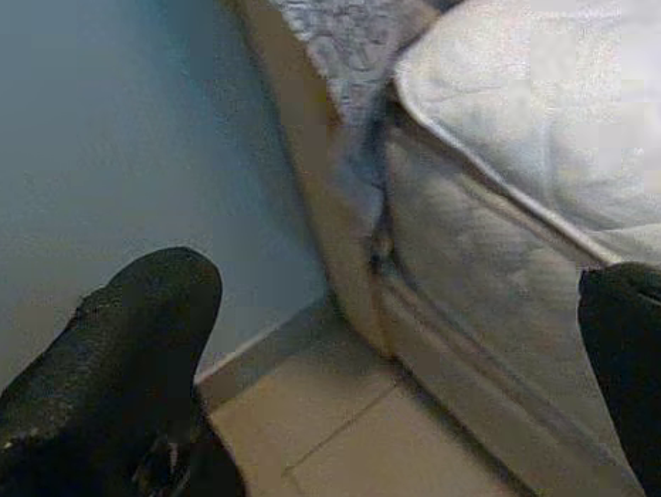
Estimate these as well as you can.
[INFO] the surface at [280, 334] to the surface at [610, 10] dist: 62.8cm
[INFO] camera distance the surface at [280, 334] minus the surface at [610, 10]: 39.8cm
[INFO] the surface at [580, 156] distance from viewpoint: 43.1cm
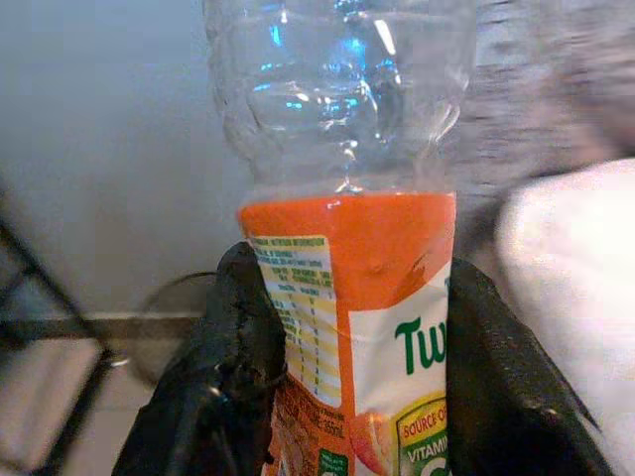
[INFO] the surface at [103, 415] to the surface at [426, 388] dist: 97.5cm
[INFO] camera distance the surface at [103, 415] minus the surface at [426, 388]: 77.7cm
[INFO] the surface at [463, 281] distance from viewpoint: 7.3cm
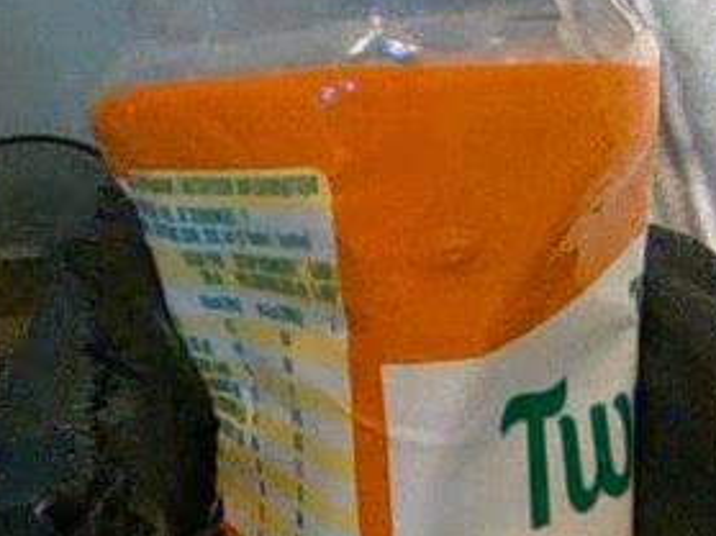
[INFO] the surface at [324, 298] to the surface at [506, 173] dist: 1.3cm
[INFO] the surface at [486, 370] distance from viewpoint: 6.3cm
